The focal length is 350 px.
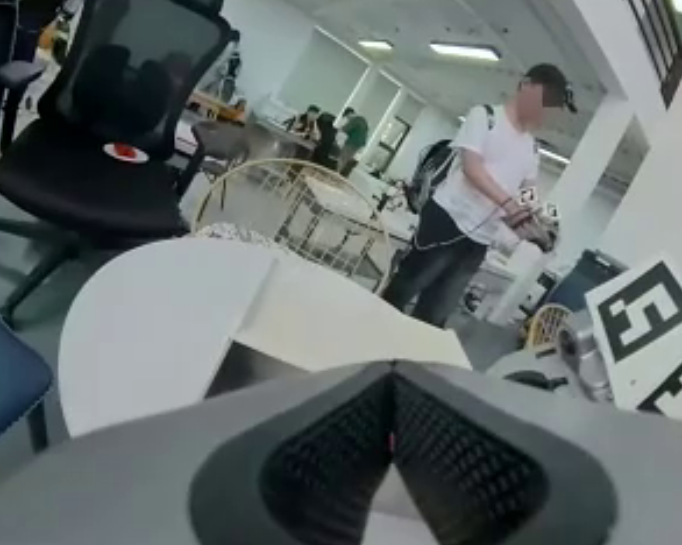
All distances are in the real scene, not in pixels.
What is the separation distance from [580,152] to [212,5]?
10.254 feet

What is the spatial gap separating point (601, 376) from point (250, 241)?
93.1 centimetres

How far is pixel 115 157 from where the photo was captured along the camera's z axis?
3.441 feet

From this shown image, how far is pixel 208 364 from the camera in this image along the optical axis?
275 millimetres

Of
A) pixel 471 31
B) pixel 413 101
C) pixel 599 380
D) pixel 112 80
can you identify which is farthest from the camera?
pixel 413 101

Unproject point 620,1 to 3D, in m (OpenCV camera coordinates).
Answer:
(2.106, -1.981, 1.620)

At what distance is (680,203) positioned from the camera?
249.8 cm

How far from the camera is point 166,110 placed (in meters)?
1.125

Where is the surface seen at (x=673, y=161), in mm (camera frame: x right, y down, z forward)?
(3432, -978, 2542)

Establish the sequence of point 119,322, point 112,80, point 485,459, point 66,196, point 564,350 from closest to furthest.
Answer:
point 485,459
point 564,350
point 119,322
point 66,196
point 112,80

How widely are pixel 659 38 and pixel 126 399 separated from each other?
15.188 feet

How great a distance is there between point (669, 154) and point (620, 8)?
1.811m

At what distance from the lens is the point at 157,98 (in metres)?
1.088

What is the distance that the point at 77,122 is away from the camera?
40.21 inches

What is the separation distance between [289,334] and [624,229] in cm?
399.8

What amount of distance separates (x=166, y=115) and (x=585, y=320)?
4.453ft

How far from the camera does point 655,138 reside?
2680 millimetres

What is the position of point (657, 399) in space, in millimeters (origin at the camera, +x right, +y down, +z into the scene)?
(156, 75, 139)

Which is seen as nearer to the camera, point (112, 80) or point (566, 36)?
point (112, 80)

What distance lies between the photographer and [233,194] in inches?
138.39

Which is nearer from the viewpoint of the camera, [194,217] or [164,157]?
[164,157]

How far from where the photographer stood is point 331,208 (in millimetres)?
1937

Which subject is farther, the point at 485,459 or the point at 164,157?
the point at 164,157
